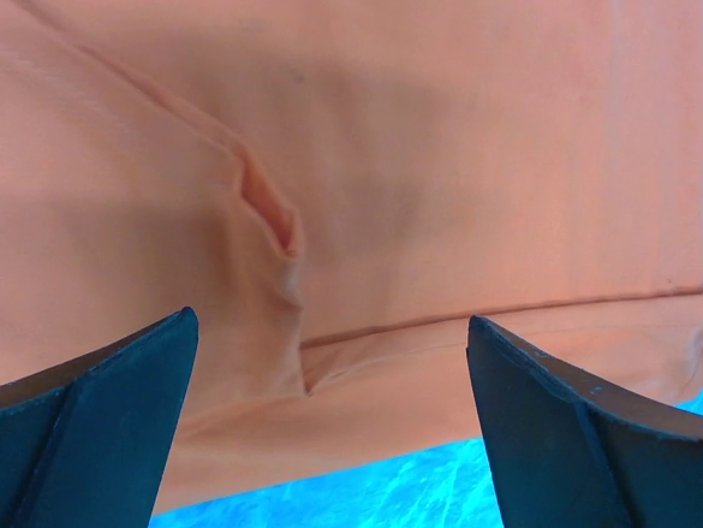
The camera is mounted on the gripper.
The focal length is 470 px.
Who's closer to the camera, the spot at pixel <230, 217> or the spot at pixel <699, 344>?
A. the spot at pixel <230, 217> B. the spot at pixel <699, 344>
A. the spot at pixel <230, 217>
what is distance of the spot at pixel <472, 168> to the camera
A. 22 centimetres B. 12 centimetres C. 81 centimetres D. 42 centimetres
A. 22 centimetres
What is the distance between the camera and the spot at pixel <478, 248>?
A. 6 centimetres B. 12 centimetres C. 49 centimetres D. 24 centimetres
D. 24 centimetres
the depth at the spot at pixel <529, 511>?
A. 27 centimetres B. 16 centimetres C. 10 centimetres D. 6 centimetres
C. 10 centimetres
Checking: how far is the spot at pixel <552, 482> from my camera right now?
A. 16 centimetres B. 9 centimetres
B. 9 centimetres
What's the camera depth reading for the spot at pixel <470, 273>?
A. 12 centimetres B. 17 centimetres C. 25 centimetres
C. 25 centimetres
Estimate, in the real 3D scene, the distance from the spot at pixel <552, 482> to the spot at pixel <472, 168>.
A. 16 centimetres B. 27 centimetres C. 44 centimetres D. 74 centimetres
A. 16 centimetres
